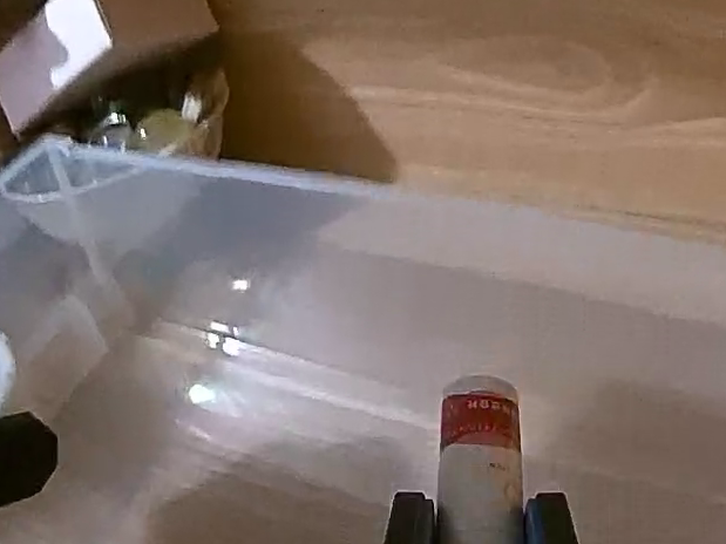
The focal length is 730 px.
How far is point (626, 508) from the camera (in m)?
0.20
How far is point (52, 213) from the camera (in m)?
0.22
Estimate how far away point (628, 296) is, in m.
0.17
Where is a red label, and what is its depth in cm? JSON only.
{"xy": [480, 420], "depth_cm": 13.4}
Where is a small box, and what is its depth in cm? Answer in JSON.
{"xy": [14, 53], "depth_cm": 23.1}
